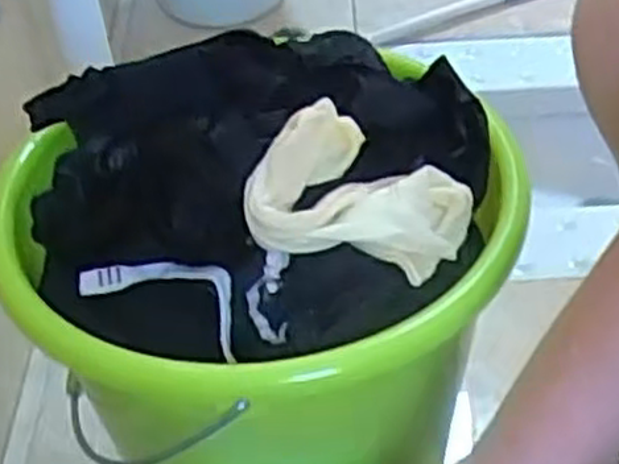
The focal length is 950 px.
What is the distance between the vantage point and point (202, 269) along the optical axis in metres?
0.54

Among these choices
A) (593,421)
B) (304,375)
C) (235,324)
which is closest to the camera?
(593,421)

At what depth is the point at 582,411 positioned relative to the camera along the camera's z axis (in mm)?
389

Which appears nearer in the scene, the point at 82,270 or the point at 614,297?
the point at 614,297

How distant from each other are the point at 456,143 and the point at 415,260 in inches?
4.36

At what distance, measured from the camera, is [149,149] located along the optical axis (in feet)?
1.75

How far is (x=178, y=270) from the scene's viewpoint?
0.55 metres

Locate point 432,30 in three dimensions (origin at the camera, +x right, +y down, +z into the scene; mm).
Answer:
(163, -269, 1255)

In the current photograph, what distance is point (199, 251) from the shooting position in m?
0.54

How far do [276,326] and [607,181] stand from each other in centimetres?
76.4

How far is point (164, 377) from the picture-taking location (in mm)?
488

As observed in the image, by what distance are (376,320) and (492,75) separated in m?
0.73

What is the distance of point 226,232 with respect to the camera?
534mm

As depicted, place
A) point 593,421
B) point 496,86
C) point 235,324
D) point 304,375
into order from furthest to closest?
1. point 496,86
2. point 235,324
3. point 304,375
4. point 593,421

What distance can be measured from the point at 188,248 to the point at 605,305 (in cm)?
24.3

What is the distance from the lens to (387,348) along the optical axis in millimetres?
488

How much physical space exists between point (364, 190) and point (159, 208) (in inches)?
4.52

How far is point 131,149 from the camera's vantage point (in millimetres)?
532

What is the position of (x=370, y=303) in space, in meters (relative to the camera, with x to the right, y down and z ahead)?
(0.032, 0.038, 0.507)

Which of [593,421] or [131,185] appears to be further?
[131,185]

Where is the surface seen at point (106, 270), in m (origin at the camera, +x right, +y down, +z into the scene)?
(-0.117, 0.022, 0.556)

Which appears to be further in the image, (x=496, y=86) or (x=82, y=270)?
(x=496, y=86)

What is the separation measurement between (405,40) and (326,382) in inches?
33.36
